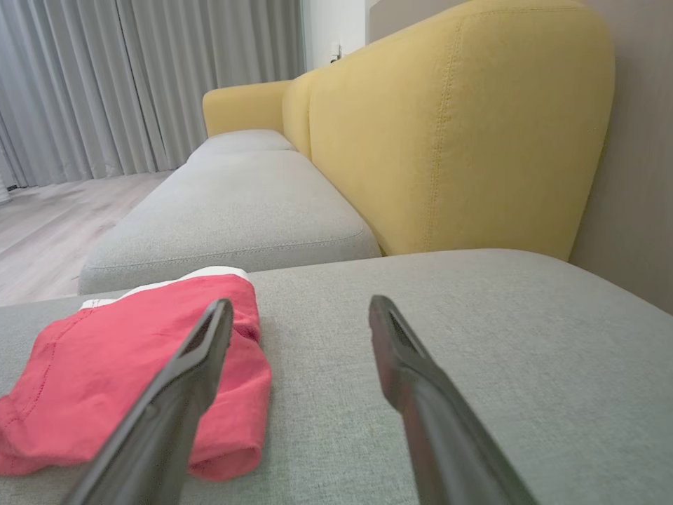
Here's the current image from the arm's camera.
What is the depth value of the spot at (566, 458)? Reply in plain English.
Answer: Relative to the camera, the spot at (566, 458) sits at a depth of 19.4 cm.
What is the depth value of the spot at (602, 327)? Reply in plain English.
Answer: Relative to the camera, the spot at (602, 327) sits at a depth of 31.4 cm.
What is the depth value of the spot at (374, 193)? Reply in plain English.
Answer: Relative to the camera, the spot at (374, 193) sits at a depth of 74.9 cm.
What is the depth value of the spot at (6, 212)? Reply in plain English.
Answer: Relative to the camera, the spot at (6, 212) sits at a depth of 223.5 cm.
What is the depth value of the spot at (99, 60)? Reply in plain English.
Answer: Relative to the camera, the spot at (99, 60) sits at a depth of 289.0 cm.
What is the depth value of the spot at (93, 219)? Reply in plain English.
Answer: Relative to the camera, the spot at (93, 219) sits at a depth of 193.7 cm.
